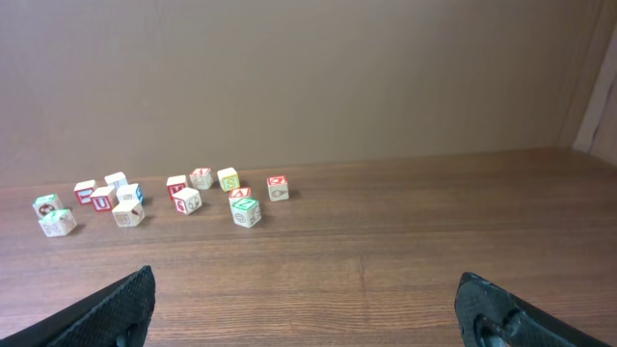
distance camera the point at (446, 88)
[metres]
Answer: 0.572 m
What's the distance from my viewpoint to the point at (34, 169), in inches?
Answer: 25.5 in
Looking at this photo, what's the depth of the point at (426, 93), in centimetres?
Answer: 57.6 cm
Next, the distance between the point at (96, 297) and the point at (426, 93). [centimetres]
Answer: 59.9 cm
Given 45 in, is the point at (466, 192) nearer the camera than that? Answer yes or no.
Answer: Yes
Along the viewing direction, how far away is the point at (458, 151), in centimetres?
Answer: 62.8 cm
